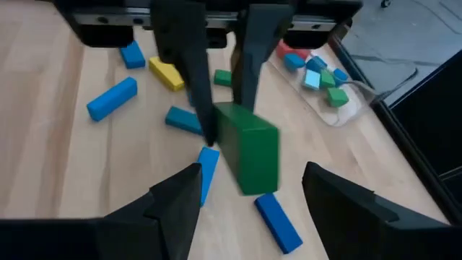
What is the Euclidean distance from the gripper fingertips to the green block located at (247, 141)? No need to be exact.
0.03 m
